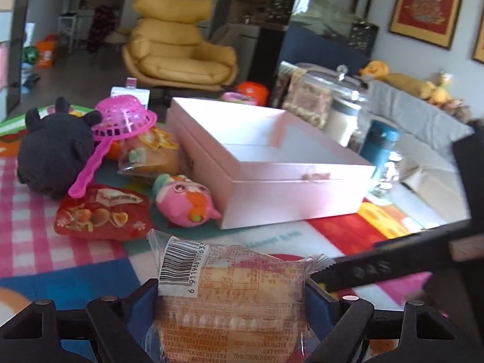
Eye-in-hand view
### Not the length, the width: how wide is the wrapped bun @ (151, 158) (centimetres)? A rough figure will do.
~6 centimetres.

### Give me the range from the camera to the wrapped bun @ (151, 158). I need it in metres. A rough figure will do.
~0.28 metres.

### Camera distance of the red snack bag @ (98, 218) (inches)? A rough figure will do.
~9 inches.

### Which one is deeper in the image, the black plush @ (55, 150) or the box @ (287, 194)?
The box.

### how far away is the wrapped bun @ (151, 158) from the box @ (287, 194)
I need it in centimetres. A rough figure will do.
~14 centimetres.

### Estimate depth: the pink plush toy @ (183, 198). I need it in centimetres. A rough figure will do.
~24 centimetres.

